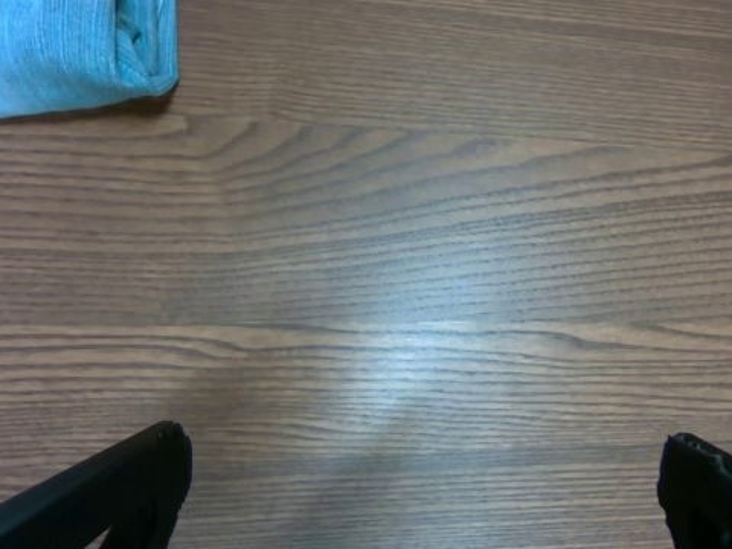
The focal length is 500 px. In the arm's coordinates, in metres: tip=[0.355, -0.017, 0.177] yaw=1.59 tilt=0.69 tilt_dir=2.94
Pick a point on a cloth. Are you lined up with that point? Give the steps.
Cloth: at (38, 55)
Going straight down, the gripper lands at: (367, 406)
Error right in the image ≈ -0.163 m
Error up in the image ≈ 0.163 m
Image right, in the arm's axes = (cos(yaw), sin(yaw)) = (cos(1.59), sin(1.59)) = (-0.019, 1.000)
Image up, in the arm's axes = (-sin(yaw), cos(yaw)) = (-1.000, -0.019)
Move = error right · image right + error up · image up = -0.163 · (-0.019, 1.000) + 0.163 · (-1.000, -0.019) = (-0.160, -0.166) m
New position = tip + move = (0.355, -0.017) + (-0.160, -0.166) = (0.195, -0.183) m
Distance to move = √((-0.160)² + (-0.166)²) = 0.231 m
Lined up (within 0.02 m)? 0.231 ≥ 0.02, so no
